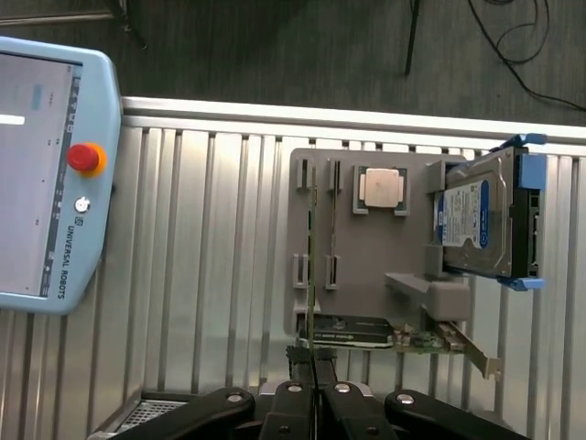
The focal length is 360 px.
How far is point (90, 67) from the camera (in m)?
0.395
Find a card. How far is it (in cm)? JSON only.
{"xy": [444, 340], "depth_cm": 35.7}
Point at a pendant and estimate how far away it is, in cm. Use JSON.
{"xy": [45, 174], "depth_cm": 39.4}
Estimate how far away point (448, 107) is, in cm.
128.5
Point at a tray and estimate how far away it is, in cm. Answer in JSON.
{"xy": [365, 266], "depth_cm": 41.7}
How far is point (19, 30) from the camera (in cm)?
127.3
